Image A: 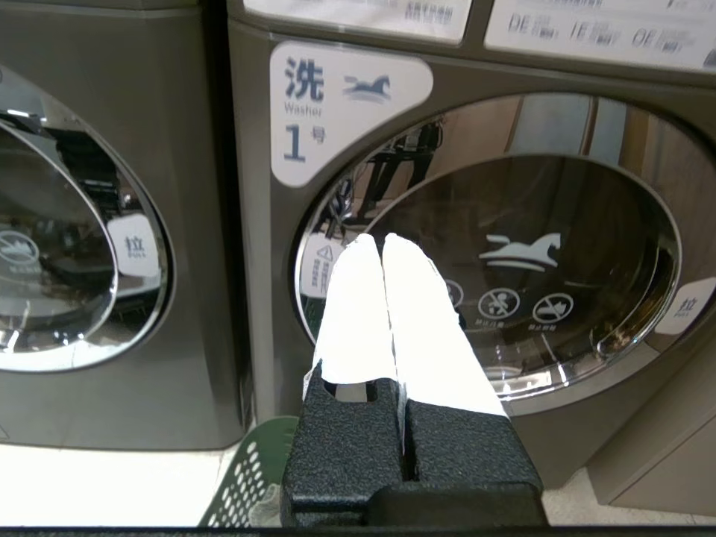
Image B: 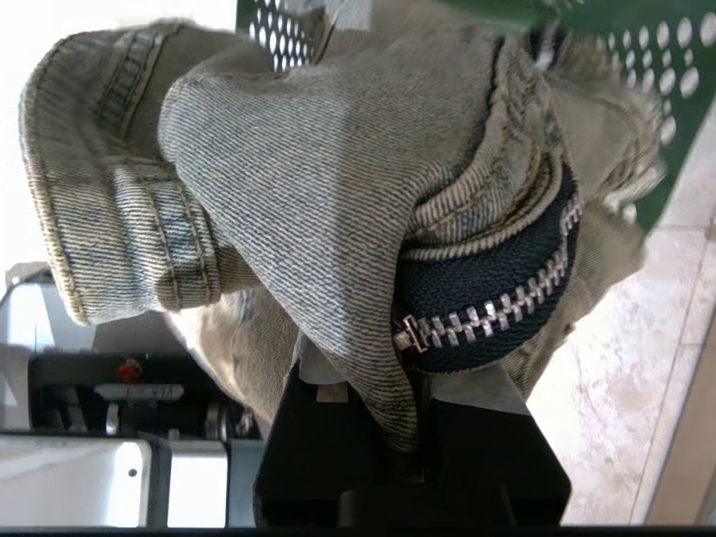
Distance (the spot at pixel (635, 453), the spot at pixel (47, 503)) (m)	0.930
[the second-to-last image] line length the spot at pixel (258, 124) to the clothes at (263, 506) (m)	0.672
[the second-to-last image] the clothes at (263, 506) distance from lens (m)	0.846
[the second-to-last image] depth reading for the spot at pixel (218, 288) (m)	0.702
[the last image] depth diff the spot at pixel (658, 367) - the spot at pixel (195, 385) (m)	0.219
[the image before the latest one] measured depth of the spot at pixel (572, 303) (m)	0.653
